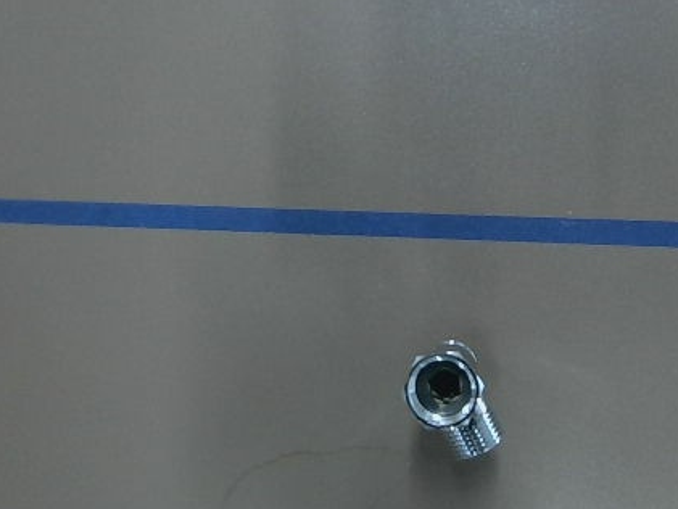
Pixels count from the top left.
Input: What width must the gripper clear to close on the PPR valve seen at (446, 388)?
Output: ~2.4 cm
